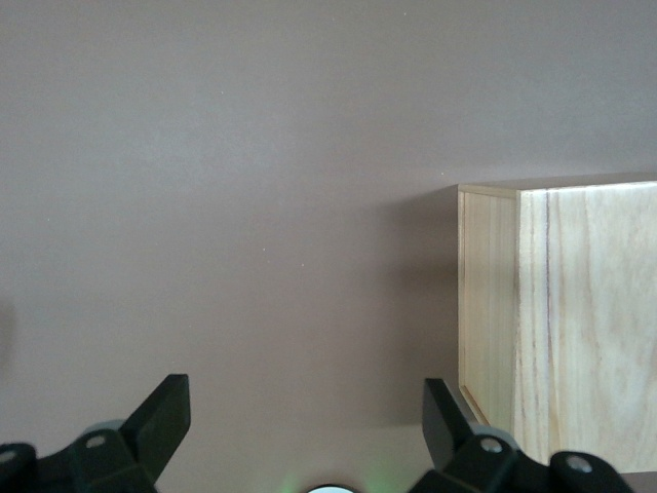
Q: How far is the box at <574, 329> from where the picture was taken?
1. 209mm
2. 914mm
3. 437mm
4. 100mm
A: 3.
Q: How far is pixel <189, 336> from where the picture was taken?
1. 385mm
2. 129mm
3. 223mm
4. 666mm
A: 4.
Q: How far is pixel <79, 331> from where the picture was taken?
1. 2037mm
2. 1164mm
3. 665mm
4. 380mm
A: 3.
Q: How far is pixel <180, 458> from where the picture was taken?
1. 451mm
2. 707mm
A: 2.
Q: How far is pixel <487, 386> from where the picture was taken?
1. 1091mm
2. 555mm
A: 2.
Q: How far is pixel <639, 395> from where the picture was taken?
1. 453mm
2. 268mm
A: 1.
